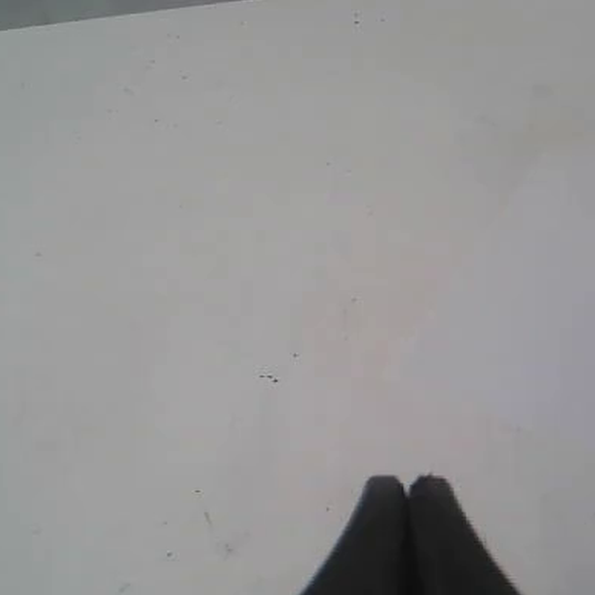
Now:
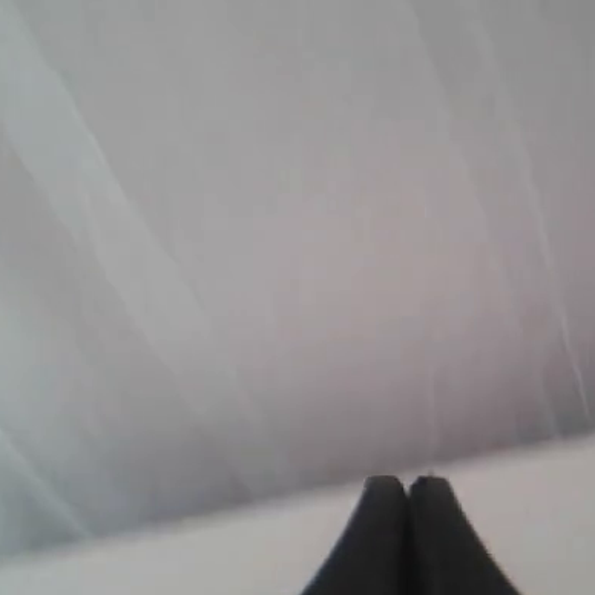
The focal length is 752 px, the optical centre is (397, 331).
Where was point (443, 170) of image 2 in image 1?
out of view
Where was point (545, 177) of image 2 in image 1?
out of view
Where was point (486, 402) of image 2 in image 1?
out of view
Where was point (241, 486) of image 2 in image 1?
out of view
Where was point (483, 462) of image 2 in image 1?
out of view
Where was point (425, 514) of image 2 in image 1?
on the gripper
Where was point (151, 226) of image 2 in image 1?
out of view
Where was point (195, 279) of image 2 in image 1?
out of view
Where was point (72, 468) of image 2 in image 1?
out of view
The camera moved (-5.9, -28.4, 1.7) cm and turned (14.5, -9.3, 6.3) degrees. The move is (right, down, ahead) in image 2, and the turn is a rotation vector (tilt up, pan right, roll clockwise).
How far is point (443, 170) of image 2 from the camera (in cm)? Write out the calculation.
Match in image 1: out of view, so can't triangulate
Estimated depth ≈ 61.3 cm
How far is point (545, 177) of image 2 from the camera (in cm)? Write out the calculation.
Match in image 1: out of view, so can't triangulate
Estimated depth ≈ 61.7 cm
